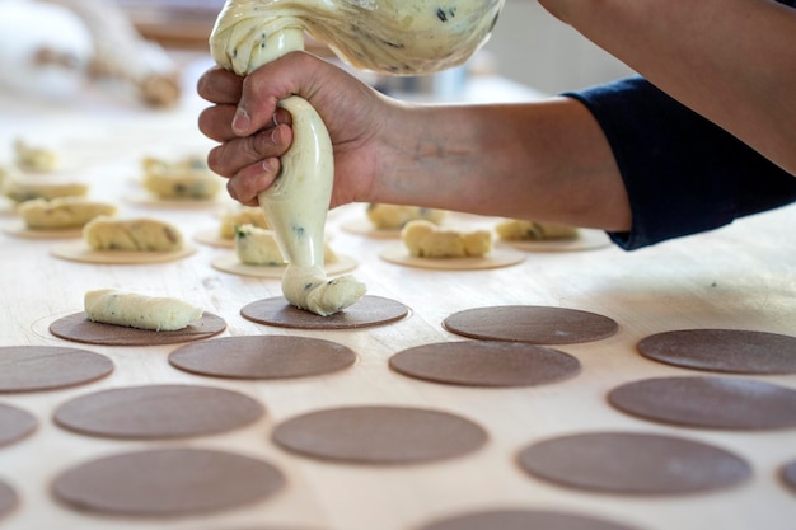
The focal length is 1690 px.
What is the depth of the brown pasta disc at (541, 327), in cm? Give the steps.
Edge pixels: (444, 320), (617, 329)
Real size ≈ 8.1 cm
Apparent size = sqrt((617 - 444)^2 + (329 - 320)^2) = 173 px
Distance from the camera = focal length * real size / apparent size = 1690 * 8.1 / 173 = 79.1 cm
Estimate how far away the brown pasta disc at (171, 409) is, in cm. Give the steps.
Edge pixels: (54, 411), (264, 411)
Real size ≈ 8.2 cm
Apparent size = 264 - 54 = 210 px
Distance from the camera = focal length * real size / apparent size = 1690 * 8.2 / 210 = 66.0 cm
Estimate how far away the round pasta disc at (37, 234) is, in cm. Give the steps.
Edge pixels: (2, 226), (79, 237)
Real size ≈ 4.8 cm
Apparent size = sqrt((79 - 2)^2 + (237 - 226)^2) = 78 px
Distance from the camera = focal length * real size / apparent size = 1690 * 4.8 / 78 = 104.0 cm
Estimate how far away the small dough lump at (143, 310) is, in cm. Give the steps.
Edge pixels: (83, 302), (201, 317)
Real size ≈ 5.4 cm
Apparent size = sqrt((201 - 83)^2 + (317 - 302)^2) = 119 px
Distance from the camera = focal length * real size / apparent size = 1690 * 5.4 / 119 = 76.7 cm
